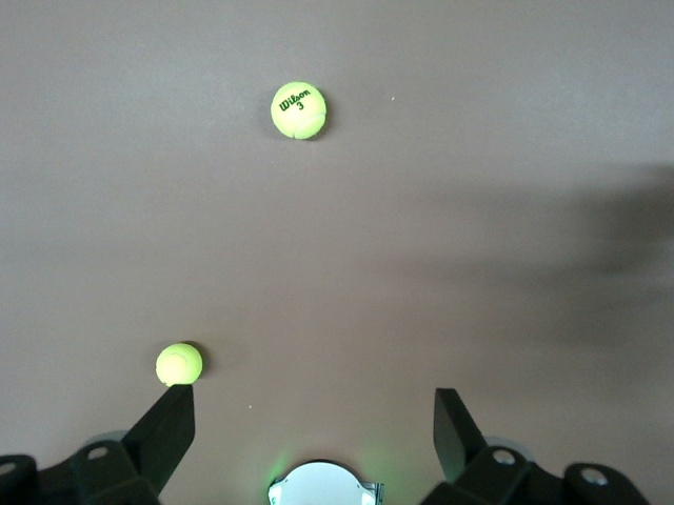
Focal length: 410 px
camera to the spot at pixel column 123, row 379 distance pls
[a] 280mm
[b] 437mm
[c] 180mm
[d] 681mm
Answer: d
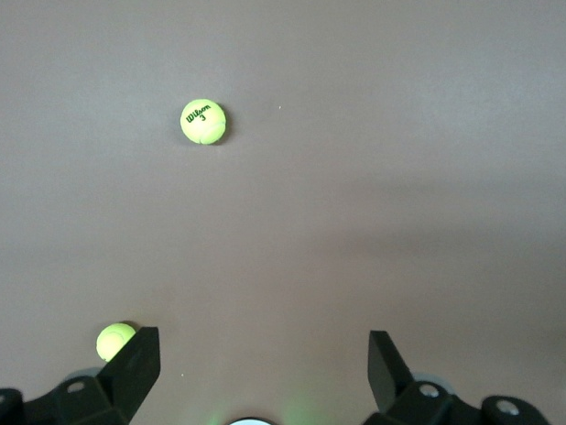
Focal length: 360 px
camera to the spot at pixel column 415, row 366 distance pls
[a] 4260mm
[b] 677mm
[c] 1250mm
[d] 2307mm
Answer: b
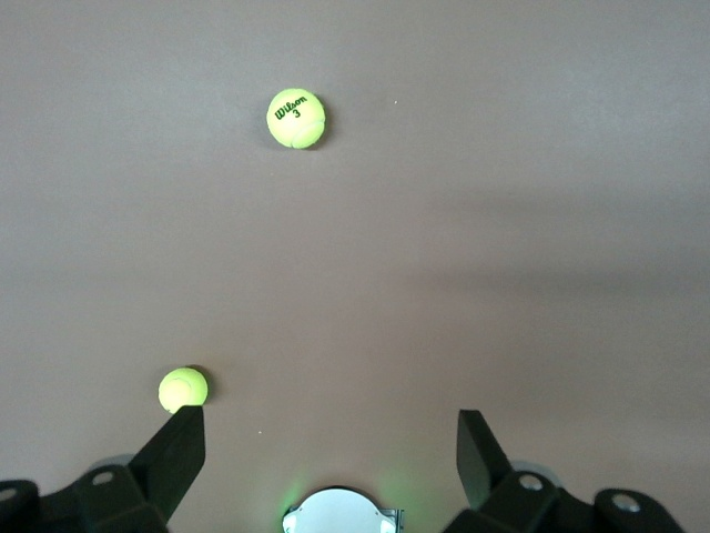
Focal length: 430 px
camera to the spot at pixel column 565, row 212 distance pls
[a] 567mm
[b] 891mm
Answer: a
